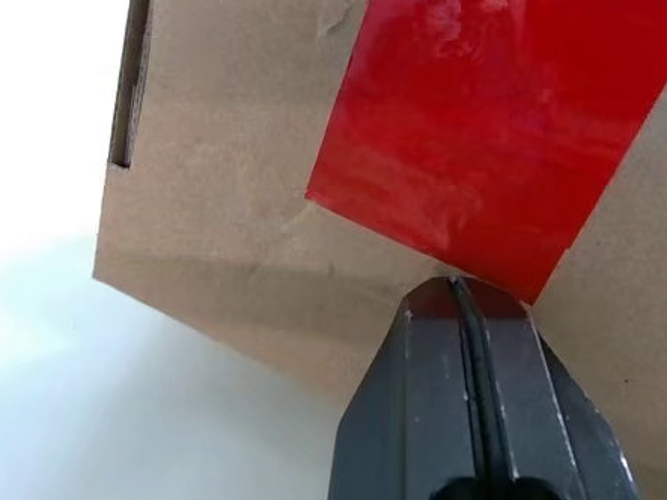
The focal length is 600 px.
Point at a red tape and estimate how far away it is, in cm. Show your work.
Location: (521, 45)
Edges: (363, 22), (630, 145)
Size in the image = √((630 − 363)² + (145 − 22)²) = 294 px
True size ≈ 4.4 cm
Depth = focal length × true size ÷ size in the image = 600 × 4.4 ÷ 294 = 9.0 cm
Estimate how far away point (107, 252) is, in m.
0.122
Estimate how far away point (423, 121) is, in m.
0.093
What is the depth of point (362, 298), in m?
0.103
